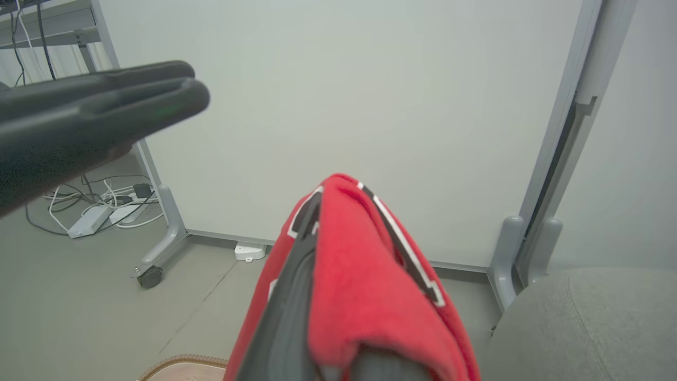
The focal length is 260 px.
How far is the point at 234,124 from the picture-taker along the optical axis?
0.629m

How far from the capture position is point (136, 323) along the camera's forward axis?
645mm

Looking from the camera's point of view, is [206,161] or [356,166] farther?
[206,161]

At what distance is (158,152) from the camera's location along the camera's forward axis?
28.79 inches

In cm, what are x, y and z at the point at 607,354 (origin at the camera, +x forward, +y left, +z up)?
(22.2, -25.3, -15.4)

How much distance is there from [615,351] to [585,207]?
0.428 metres

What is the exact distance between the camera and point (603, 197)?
511 millimetres

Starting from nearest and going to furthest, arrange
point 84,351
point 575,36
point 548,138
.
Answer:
1. point 575,36
2. point 548,138
3. point 84,351

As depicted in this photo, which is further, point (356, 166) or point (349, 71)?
point (356, 166)

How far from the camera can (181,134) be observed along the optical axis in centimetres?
68.1

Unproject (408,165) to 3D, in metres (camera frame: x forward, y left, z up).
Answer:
(0.579, -0.160, 0.051)

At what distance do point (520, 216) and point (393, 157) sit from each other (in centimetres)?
31.8

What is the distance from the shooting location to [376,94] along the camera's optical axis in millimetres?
521

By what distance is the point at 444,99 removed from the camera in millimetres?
497

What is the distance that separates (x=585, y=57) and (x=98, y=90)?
633mm

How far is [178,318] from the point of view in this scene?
0.655 meters

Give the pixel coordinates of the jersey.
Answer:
(365, 281)

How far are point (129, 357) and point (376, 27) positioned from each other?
88.3 centimetres
